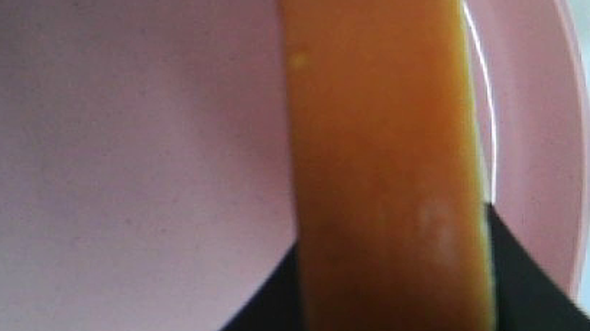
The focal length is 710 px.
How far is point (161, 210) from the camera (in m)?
0.160
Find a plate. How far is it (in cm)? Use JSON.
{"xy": [114, 174], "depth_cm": 15.5}
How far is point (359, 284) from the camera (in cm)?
6.8
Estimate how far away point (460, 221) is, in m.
0.069
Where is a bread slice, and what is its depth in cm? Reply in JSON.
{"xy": [383, 140], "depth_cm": 6.9}
